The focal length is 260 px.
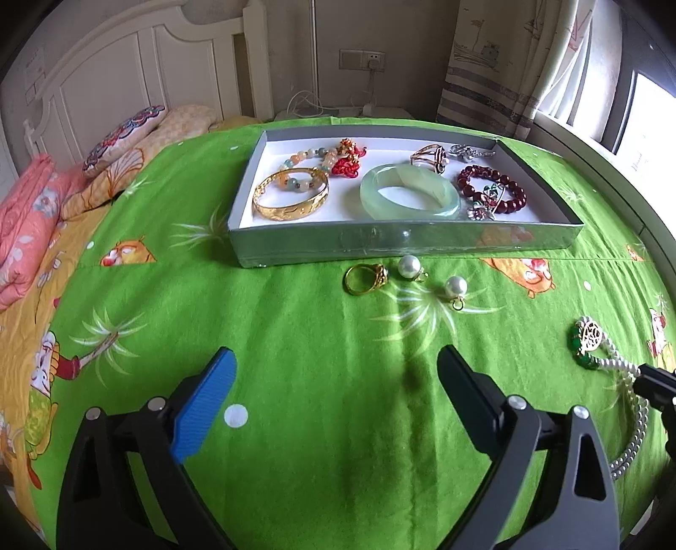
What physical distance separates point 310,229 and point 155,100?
113.2 centimetres

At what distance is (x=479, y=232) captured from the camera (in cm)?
14.9

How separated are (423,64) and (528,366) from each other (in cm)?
111.0

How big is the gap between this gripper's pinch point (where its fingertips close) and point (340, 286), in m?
0.04

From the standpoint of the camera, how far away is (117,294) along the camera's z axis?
14.3 centimetres

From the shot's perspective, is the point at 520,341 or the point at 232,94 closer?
the point at 520,341

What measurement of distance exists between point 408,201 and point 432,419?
16.0 cm

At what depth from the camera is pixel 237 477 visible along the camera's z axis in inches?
3.35

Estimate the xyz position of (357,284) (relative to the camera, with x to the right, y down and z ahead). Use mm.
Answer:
(12, 4, 151)

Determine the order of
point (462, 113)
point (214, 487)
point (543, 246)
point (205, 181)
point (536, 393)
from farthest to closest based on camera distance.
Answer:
1. point (462, 113)
2. point (205, 181)
3. point (543, 246)
4. point (536, 393)
5. point (214, 487)

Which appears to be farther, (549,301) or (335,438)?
(549,301)

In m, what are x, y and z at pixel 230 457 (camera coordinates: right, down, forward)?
(-0.048, 0.081, 0.091)

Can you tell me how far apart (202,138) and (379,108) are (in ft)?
2.57

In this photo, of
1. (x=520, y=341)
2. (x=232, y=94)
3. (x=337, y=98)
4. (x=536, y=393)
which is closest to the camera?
(x=536, y=393)

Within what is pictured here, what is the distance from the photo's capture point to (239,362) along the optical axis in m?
0.12

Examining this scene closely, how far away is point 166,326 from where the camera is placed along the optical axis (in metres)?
0.13

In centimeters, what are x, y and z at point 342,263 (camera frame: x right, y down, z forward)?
(0.4, -0.9, 16.0)

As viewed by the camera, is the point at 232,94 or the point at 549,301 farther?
the point at 232,94

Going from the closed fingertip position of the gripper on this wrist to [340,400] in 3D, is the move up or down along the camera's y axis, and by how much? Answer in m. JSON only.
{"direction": "down", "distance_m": 0.021}

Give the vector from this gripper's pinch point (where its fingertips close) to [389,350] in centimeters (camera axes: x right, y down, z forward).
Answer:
(2.7, 0.1, -0.5)

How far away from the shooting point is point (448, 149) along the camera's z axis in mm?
265

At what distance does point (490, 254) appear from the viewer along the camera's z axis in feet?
0.55

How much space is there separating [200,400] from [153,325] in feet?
0.28

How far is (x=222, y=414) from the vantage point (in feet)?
0.34

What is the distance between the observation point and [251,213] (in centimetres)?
18.0

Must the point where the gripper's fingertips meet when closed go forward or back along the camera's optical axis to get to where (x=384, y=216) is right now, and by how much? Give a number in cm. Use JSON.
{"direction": "forward", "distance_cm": 3.8}

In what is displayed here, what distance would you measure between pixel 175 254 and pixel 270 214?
7.8cm
